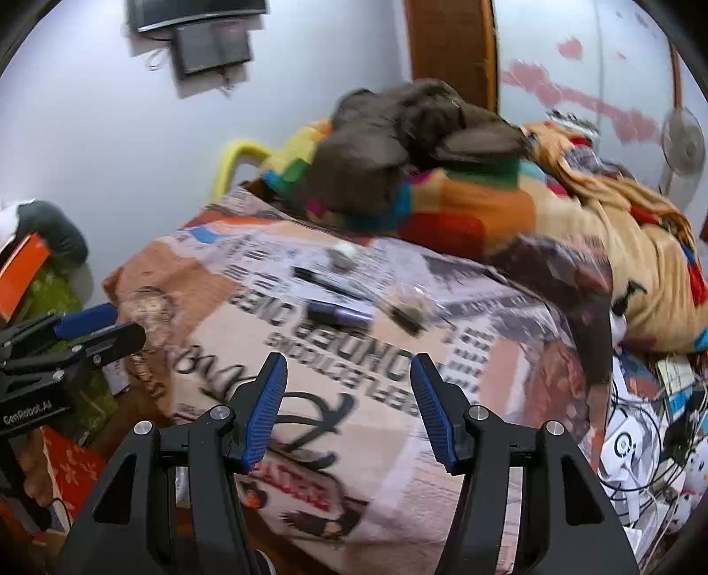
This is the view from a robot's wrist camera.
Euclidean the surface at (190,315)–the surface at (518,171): 66.7 cm
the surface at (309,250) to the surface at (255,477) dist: 37.2 cm
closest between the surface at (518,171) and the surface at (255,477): the surface at (255,477)
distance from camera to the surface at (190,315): 39.6 cm
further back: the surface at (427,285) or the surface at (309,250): the surface at (309,250)
